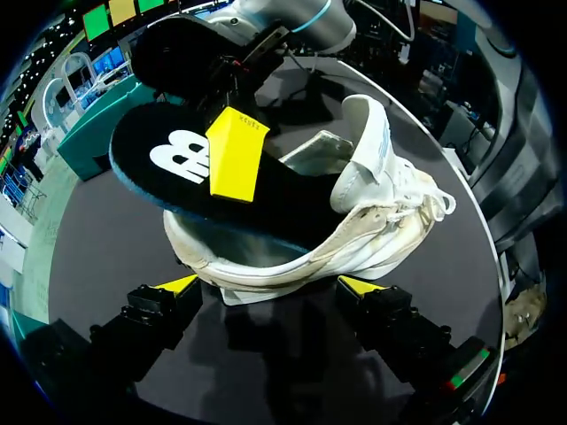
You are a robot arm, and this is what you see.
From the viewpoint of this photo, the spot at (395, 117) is 13.7 inches away.
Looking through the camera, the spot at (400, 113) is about 14.2 inches away.
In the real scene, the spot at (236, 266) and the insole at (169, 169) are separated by 2.7 inches, point to point.
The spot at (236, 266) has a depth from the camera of 4.2 inches.
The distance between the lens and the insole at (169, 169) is 2.4 inches.
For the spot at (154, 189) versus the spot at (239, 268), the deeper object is the spot at (239, 268).
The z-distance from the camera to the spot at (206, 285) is 7.1 inches.
